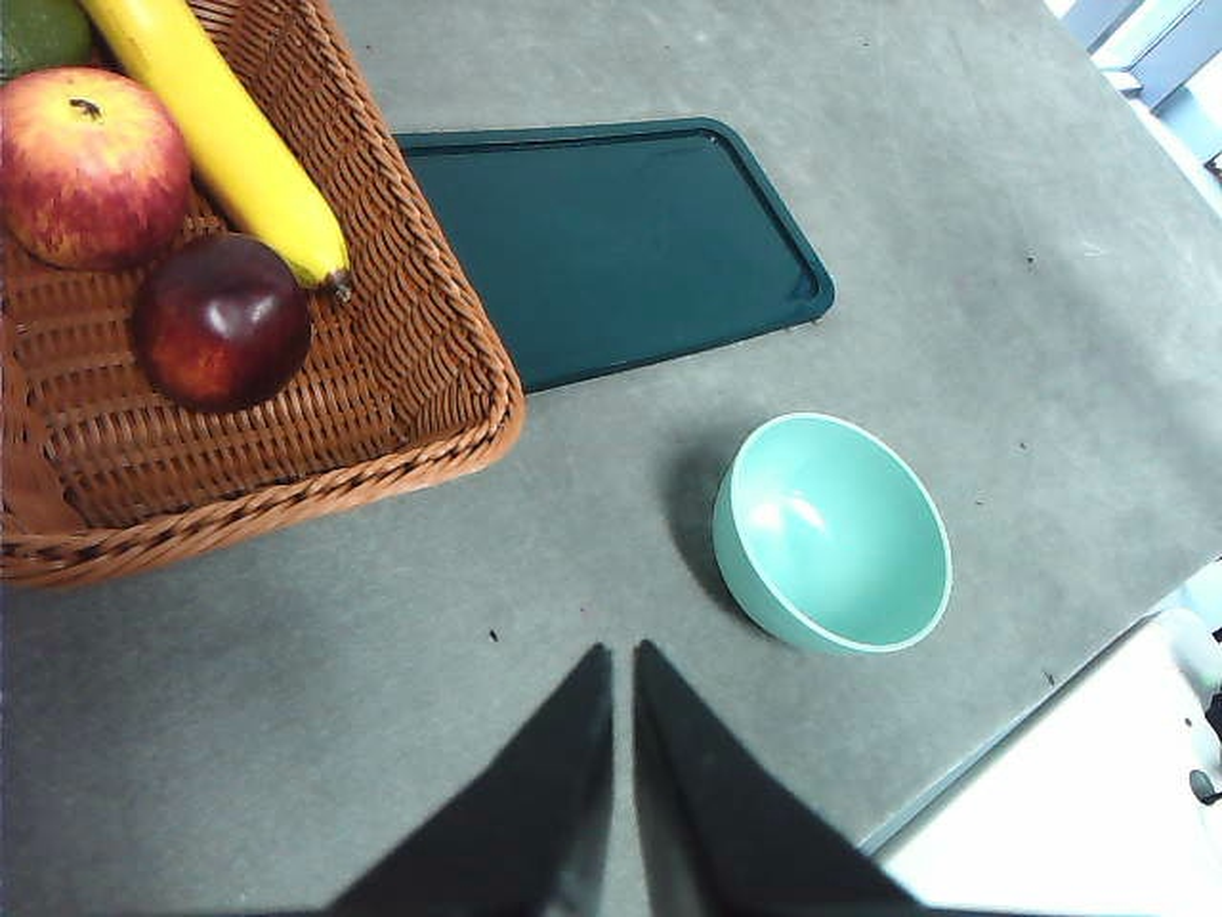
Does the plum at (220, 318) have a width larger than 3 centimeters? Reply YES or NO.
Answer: YES.
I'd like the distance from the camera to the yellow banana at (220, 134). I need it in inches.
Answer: Approximately 14.4 inches.
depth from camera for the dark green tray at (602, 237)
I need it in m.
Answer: Approximately 0.502 meters.
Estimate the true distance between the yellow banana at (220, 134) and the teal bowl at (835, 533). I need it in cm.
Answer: Approximately 34.4 centimeters.
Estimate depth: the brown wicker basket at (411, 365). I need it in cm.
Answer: Approximately 38.0 centimeters.
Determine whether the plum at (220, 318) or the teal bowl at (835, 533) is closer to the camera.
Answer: The plum.
